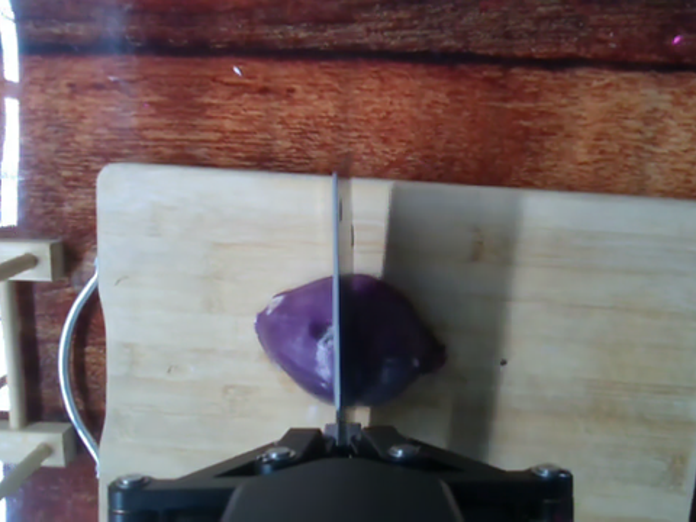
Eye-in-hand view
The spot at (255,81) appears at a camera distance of 351 mm.
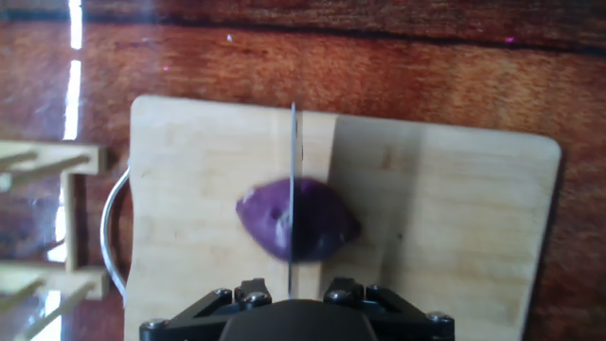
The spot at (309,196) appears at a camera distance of 321 mm.
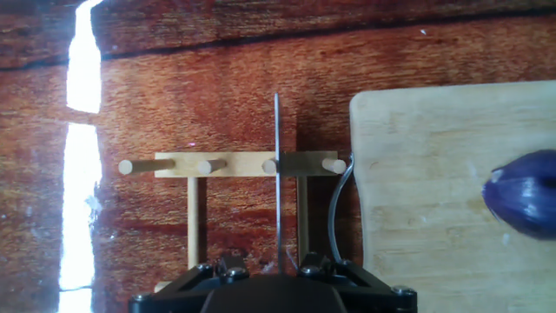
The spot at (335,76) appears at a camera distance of 350 mm.
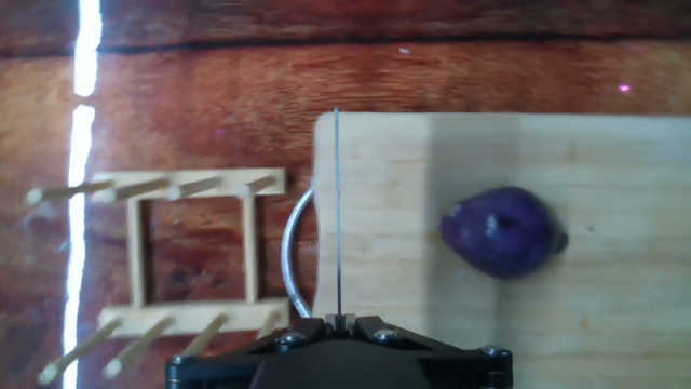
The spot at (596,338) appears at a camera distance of 399 mm.
